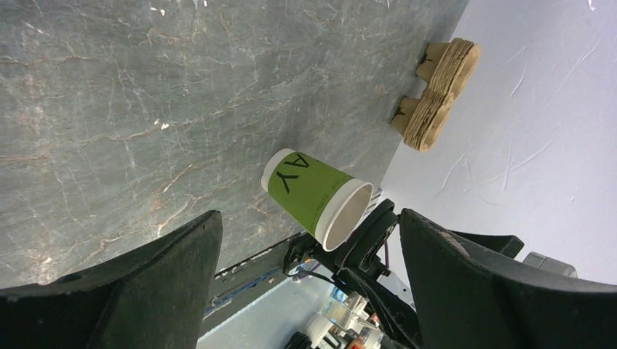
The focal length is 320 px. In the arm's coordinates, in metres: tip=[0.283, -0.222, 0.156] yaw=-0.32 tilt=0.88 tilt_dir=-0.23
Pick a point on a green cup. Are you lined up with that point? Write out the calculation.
Green cup: pixel (324, 196)
Going straight down, the gripper lands at: (142, 104)
Offset right in the picture ≈ 0.099 m
Offset up in the picture ≈ -0.126 m
Picture right, in the arm's axes = (cos(yaw), sin(yaw)) = (cos(-0.32), sin(-0.32)) = (0.949, -0.315)
Picture up, in the arm's axes = (-sin(yaw), cos(yaw)) = (0.315, 0.949)
Move = offset right × picture right + offset up × picture up = 0.099 × (0.949, -0.315) + (-0.126) × (0.315, 0.949) = (0.054, -0.151) m
Goal = tip + move = (0.283, -0.222) + (0.054, -0.151) = (0.337, -0.373) m
Distance to move = √(0.054² + (-0.151)²) = 0.160 m
Lined up (within 0.02 m)? 0.160 ≥ 0.02, so no
